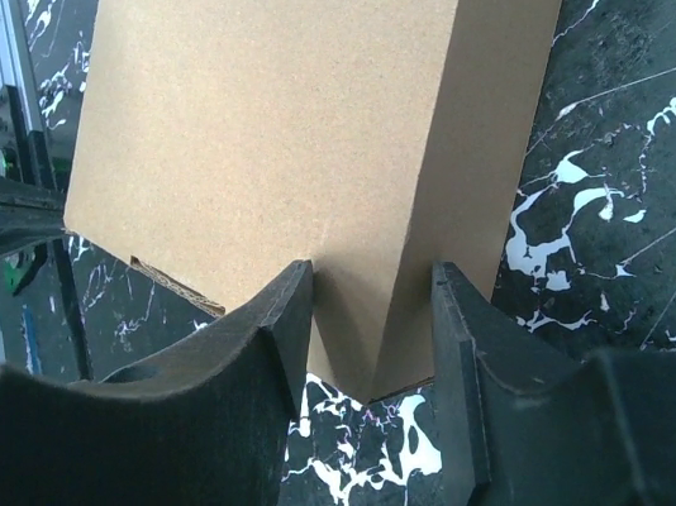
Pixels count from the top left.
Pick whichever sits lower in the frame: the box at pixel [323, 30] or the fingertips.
the fingertips

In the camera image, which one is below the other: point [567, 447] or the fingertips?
point [567, 447]

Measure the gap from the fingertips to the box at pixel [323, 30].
7.1 cm

